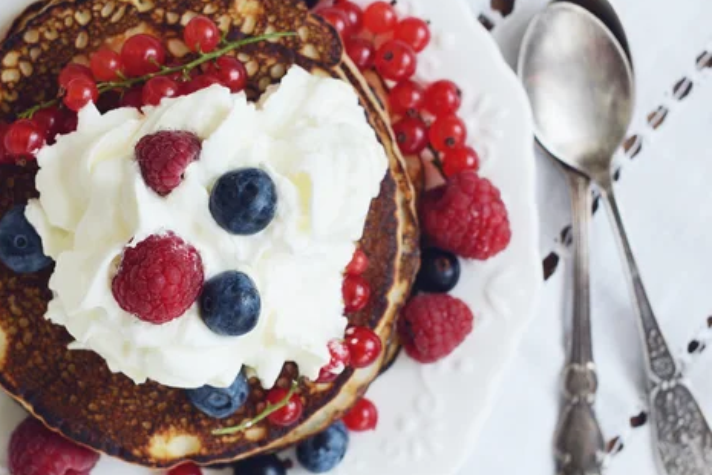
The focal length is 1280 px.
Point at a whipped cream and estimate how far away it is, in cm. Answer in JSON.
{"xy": [274, 258], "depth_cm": 27.7}
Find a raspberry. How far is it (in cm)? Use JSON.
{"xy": [466, 218], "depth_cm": 31.8}
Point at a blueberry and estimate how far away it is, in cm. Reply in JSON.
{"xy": [19, 242], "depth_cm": 29.7}
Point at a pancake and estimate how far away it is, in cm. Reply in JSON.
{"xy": [6, 187], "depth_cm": 30.9}
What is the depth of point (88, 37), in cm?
31.2
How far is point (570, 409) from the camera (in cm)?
34.5
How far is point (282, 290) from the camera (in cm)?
27.9
